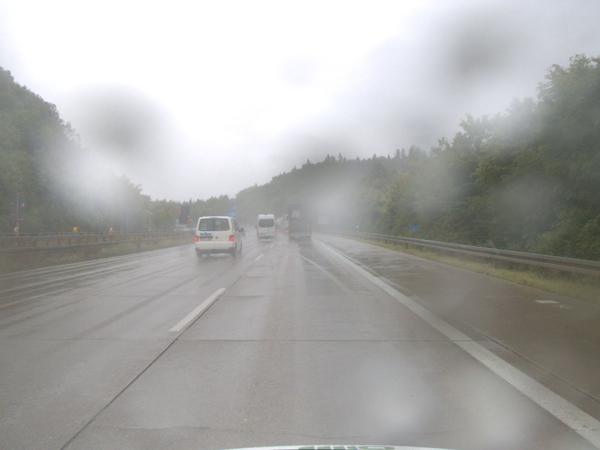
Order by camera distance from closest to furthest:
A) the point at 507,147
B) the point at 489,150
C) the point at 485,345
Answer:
the point at 485,345 < the point at 507,147 < the point at 489,150

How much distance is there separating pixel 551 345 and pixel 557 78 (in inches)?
731

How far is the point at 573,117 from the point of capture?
24389 millimetres

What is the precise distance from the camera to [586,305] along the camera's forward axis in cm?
1231

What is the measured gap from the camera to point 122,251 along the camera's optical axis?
35.7 m

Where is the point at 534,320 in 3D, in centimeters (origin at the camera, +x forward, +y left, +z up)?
(999, -390, -151)

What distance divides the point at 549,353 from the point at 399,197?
55.5m

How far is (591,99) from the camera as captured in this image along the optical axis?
859 inches

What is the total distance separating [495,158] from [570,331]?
2416 centimetres

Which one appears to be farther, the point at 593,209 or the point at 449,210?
the point at 449,210

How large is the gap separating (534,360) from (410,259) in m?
29.3

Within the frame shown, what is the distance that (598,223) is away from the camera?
23287 millimetres

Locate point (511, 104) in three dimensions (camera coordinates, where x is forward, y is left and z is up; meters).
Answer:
(37.31, -13.14, 7.15)

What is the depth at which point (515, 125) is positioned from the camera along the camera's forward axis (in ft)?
98.3

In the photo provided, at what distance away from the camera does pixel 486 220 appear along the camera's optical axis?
34733 millimetres

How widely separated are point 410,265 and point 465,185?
6.09 metres

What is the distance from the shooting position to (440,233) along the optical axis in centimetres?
4213

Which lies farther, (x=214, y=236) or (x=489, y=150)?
(x=489, y=150)

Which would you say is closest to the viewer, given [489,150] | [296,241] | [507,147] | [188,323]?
[188,323]

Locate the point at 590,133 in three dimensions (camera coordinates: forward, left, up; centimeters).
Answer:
(2223, -1081, 324)

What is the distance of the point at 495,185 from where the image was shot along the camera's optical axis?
105 feet

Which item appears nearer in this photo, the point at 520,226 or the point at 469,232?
the point at 520,226

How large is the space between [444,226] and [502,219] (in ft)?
38.5
